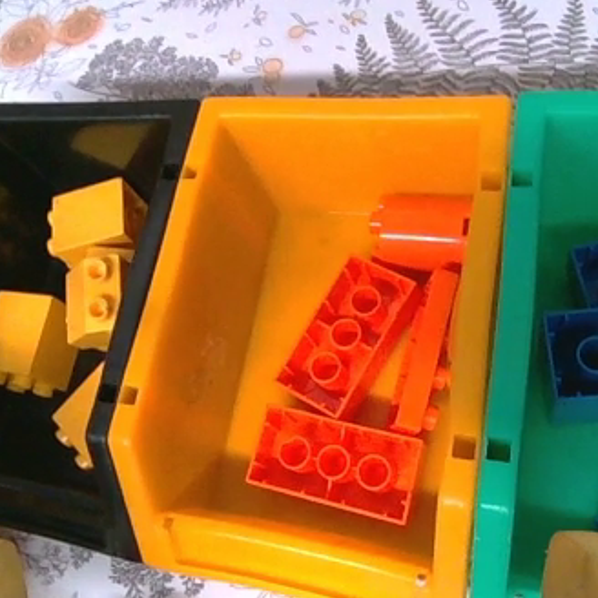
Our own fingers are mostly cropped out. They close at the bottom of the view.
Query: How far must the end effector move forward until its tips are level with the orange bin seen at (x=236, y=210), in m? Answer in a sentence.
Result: For the fingertips to be even with the orange bin seen at (x=236, y=210), the arm must advance 0.217m.
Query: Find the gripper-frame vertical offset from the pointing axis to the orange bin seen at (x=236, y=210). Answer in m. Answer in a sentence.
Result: The up/down offset of the orange bin seen at (x=236, y=210) from the tool axis, in gripper coordinates, is 0.021m down.
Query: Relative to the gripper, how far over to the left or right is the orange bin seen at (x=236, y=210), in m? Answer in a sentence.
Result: The left/right gap between the gripper fingers and the orange bin seen at (x=236, y=210) measures 0.016m left.
